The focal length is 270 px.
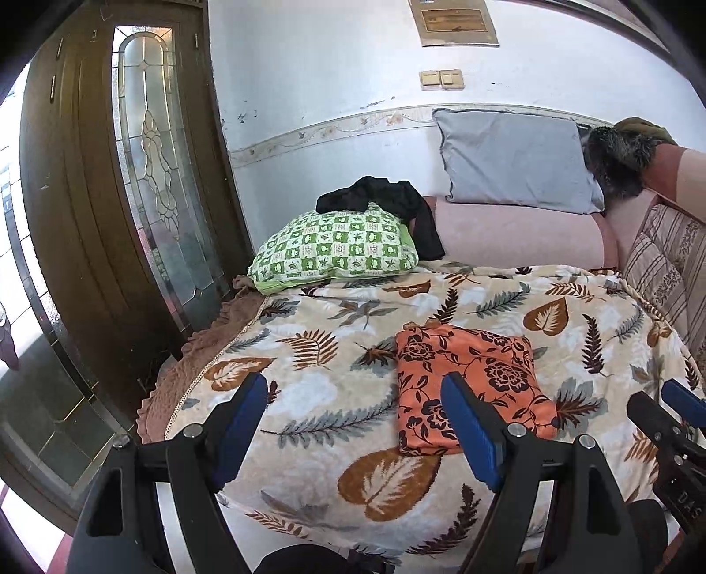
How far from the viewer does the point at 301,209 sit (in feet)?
4.133

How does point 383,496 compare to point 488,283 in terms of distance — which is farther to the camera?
point 488,283

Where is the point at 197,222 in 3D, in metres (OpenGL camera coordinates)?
(-0.692, 0.365, -1.040)

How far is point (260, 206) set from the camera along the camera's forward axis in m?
1.315

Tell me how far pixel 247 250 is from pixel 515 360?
1325 millimetres

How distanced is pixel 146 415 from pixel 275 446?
379mm

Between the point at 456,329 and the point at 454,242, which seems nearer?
the point at 456,329

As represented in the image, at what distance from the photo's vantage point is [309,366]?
0.546 metres

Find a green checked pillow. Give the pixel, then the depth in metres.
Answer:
[336, 252], 0.771 metres

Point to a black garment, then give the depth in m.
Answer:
(388, 203), 0.861 m

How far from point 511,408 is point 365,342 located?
34.6 centimetres

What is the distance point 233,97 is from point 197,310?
43.76 inches

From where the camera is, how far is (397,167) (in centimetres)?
101.2

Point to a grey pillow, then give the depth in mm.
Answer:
(516,164), 724 mm

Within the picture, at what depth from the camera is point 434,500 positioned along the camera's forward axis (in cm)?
27.9

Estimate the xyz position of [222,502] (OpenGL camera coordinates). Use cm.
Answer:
(-21.5, -33.2, -32.1)

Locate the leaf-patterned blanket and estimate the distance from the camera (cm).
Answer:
[318,415], 43.0 cm

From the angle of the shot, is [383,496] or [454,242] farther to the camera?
[454,242]

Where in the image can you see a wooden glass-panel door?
(146, 186)

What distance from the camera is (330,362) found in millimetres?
549

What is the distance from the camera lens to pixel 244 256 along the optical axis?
4.387 ft

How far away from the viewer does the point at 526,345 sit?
0.440 meters
